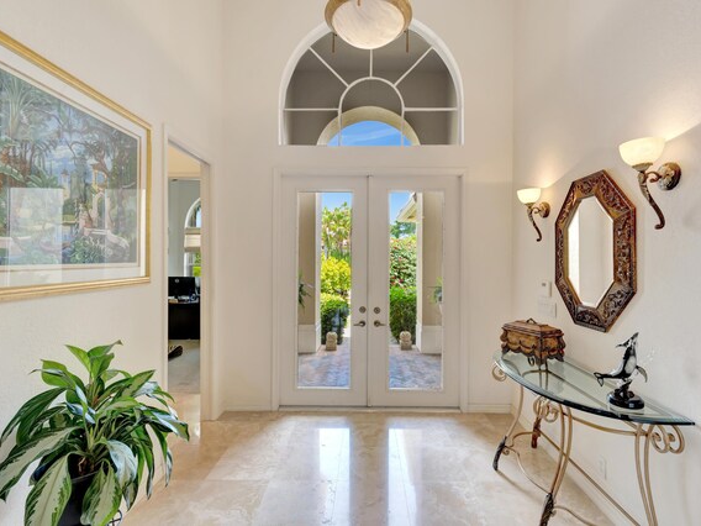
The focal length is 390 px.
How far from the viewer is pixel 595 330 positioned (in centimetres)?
228

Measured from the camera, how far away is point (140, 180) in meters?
2.34

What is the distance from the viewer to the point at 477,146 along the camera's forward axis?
3.54 metres

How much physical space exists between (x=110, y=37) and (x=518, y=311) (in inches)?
135

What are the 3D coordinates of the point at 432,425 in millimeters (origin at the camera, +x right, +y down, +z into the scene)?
(704, 1385, 3279)

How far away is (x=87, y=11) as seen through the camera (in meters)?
1.93

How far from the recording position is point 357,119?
369cm

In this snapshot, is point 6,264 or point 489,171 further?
point 489,171

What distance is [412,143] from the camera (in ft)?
12.0

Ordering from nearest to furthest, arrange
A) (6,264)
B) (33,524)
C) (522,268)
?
(33,524)
(6,264)
(522,268)

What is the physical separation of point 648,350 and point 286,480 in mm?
2225

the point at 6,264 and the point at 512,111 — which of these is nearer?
the point at 6,264

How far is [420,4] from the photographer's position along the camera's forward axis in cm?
357

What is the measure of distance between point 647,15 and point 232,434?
3813 millimetres

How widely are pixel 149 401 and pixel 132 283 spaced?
2.52ft

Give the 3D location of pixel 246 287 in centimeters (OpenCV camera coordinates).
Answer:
(-96, 22, 365)

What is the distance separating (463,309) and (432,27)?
2.63m

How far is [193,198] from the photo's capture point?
7784 millimetres

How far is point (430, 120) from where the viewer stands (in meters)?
3.69

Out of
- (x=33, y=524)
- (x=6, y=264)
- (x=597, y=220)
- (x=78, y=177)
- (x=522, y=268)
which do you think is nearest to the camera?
(x=33, y=524)

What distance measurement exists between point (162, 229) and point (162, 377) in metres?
0.97

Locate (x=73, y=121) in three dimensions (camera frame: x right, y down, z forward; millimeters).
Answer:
(-1261, -645, 1824)

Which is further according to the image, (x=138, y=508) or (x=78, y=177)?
(x=138, y=508)
